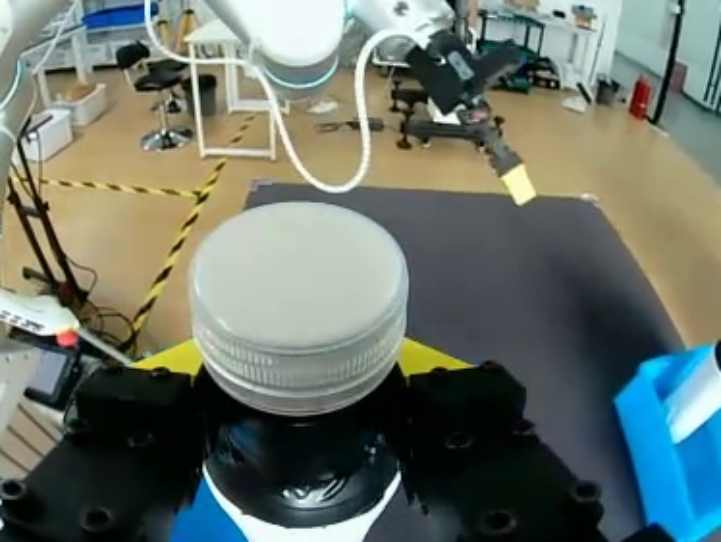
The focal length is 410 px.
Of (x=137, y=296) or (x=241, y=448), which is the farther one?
(x=137, y=296)

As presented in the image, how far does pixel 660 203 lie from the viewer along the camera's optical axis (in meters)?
2.242

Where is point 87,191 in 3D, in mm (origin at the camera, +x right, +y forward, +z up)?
(-1477, 1832, 372)

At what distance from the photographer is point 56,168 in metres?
1.957

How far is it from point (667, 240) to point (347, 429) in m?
2.636

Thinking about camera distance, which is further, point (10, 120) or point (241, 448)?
point (10, 120)

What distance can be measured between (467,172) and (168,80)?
6.166ft

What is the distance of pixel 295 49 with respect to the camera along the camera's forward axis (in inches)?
14.62

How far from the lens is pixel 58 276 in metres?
1.344

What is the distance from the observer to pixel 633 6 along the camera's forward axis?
3.172 meters

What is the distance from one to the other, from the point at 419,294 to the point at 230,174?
179.3cm

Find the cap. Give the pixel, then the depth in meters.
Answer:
[299, 299], 0.076 meters

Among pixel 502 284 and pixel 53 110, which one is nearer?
pixel 502 284

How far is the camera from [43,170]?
1.929m

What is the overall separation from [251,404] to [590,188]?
8.985ft

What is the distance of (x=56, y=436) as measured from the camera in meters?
0.479

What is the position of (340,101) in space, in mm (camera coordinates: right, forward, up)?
(-144, 2952, 1302)

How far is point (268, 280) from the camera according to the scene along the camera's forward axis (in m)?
0.079
